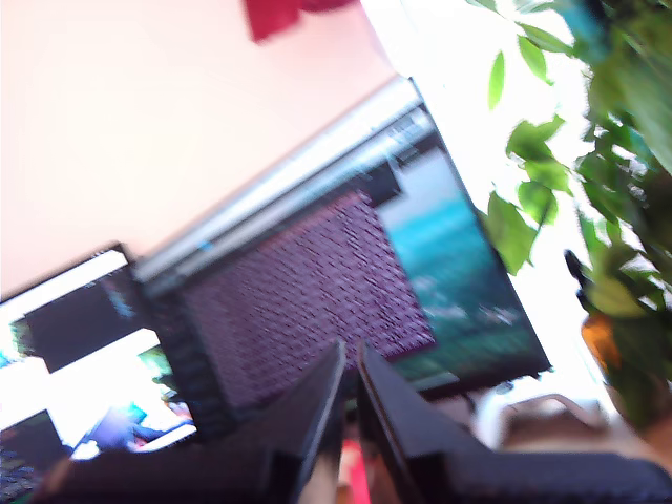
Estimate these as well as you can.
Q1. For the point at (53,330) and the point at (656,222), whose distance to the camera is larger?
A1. The point at (53,330).

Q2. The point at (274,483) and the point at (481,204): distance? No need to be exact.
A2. 476mm.

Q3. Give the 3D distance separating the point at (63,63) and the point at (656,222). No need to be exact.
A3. 831mm.

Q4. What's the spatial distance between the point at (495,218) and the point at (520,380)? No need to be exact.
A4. 172mm.

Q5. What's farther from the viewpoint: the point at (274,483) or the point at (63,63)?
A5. The point at (63,63).

